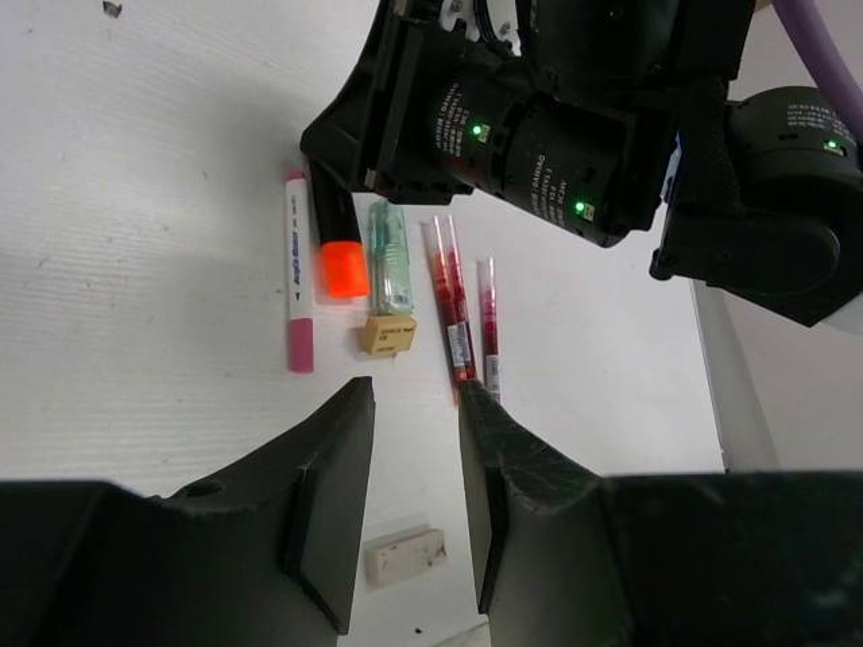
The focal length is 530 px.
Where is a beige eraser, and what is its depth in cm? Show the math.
Position in the image: (405, 557)
Endpoints: (397, 532), (411, 577)
Span in pixels = √((411 − 397)² + (577 − 532)²) = 47 px
Physical span ≈ 2.7 cm
Depth = focal length × physical span ÷ span in pixels = 530 × 2.7 ÷ 47 = 30.4 cm
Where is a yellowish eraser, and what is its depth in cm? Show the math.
Position in the image: (387, 334)
Endpoints: (360, 334), (414, 334)
Span in pixels = 414 − 360 = 54 px
Physical span ≈ 3.5 cm
Depth = focal length × physical span ÷ span in pixels = 530 × 3.5 ÷ 54 = 34.4 cm
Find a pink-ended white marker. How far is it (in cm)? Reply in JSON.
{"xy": [297, 290], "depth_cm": 30.1}
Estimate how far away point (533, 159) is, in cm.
21.5
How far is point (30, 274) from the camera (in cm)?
22.1
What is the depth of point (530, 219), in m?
0.495
